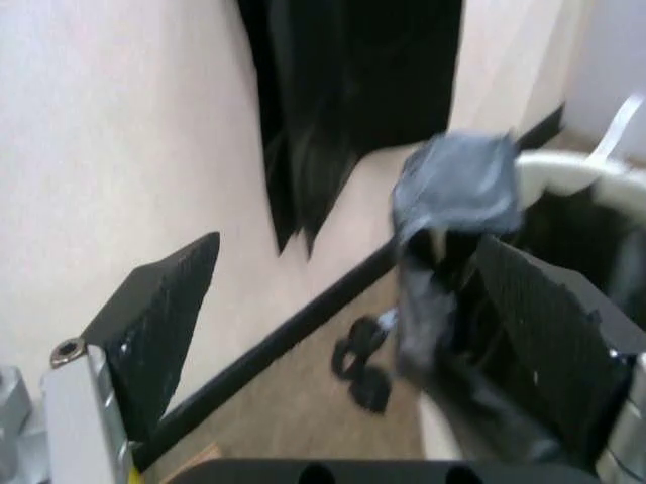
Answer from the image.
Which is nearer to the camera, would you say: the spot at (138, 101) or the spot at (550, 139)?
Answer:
the spot at (138, 101)
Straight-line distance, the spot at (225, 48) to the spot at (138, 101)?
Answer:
around 3.9 in
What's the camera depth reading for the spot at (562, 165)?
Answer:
around 13.1 in
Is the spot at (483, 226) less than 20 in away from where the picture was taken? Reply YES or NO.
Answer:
YES
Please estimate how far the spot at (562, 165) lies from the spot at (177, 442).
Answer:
around 23.9 in
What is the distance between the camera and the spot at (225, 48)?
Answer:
around 13.8 in
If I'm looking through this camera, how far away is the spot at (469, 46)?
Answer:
around 20.7 in
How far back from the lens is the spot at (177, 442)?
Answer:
around 21.1 in
